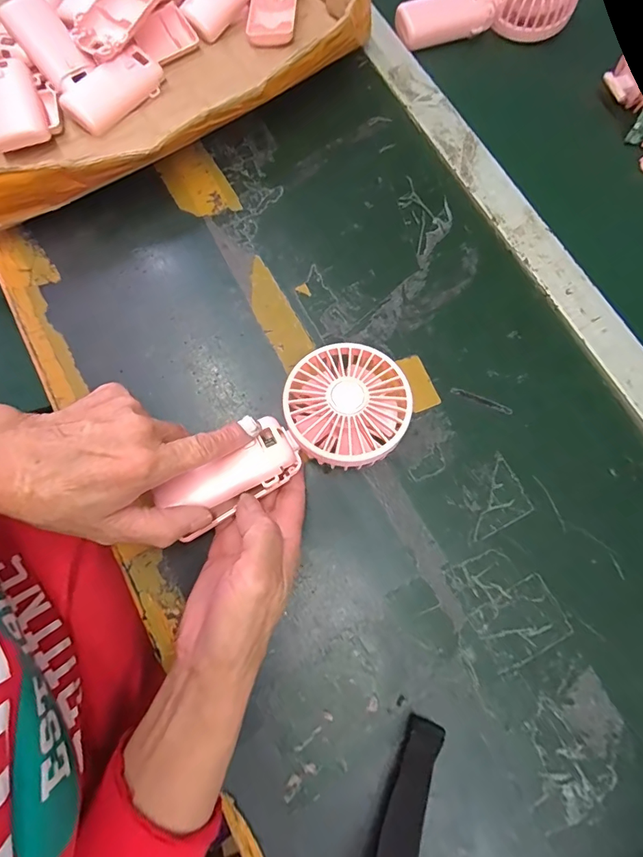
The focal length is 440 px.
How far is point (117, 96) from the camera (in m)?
0.392
